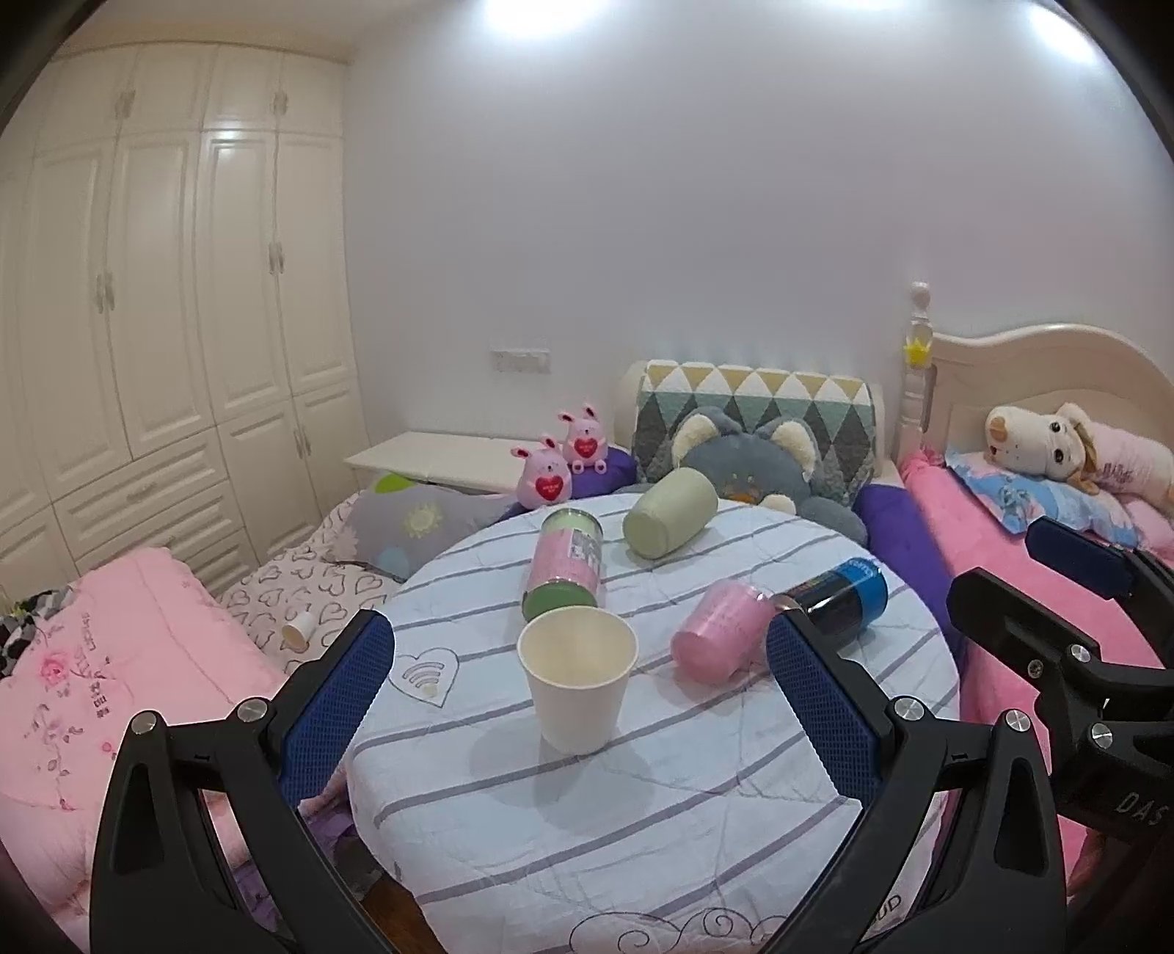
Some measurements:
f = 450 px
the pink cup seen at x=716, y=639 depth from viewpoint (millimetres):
304
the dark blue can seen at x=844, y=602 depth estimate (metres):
0.314
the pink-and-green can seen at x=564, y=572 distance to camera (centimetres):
37.3
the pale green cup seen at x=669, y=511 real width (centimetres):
7.4
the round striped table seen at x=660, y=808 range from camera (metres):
0.223
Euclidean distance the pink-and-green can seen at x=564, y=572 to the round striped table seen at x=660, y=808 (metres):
0.206
